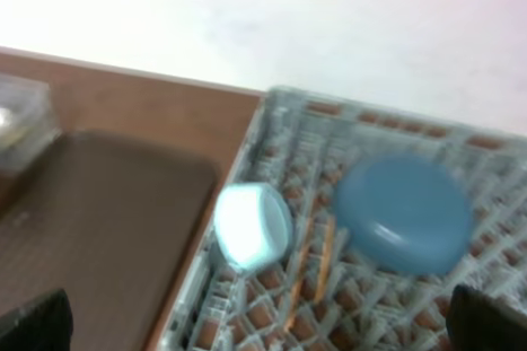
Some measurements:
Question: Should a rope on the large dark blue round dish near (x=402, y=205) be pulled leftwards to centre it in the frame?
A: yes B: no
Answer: A

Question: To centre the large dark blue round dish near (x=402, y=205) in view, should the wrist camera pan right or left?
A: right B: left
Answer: A

